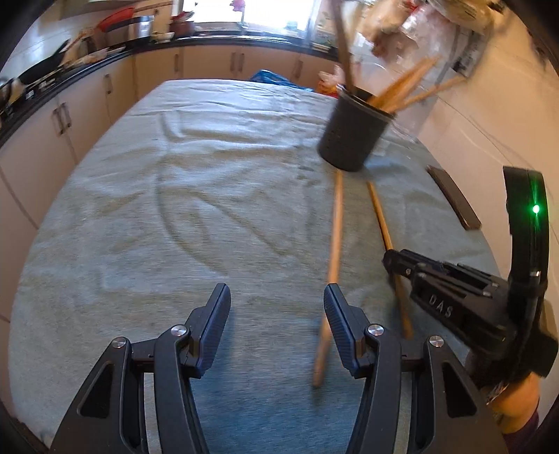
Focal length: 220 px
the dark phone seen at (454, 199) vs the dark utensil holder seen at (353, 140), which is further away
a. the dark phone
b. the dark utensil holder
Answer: a.
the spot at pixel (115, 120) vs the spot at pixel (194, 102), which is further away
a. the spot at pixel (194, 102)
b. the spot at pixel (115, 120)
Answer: b.
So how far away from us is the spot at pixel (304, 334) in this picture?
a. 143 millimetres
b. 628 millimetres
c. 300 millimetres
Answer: a.
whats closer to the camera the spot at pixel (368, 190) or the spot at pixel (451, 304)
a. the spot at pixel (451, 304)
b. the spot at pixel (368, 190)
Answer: a.
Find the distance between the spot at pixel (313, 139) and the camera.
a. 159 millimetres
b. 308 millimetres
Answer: b.
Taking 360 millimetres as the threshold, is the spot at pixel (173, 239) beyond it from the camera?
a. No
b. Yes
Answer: a.
